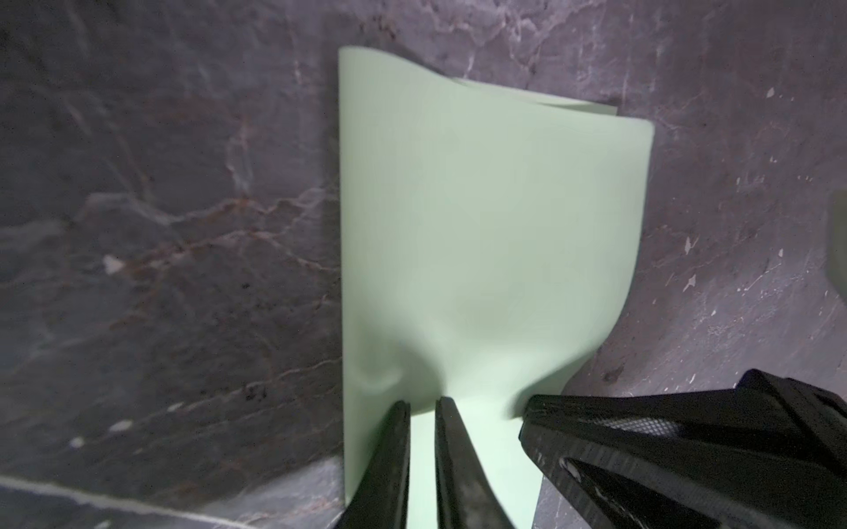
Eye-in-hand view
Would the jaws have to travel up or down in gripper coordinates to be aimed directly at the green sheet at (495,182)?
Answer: Up
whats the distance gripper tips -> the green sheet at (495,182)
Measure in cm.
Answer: Roughly 7.3 centimeters
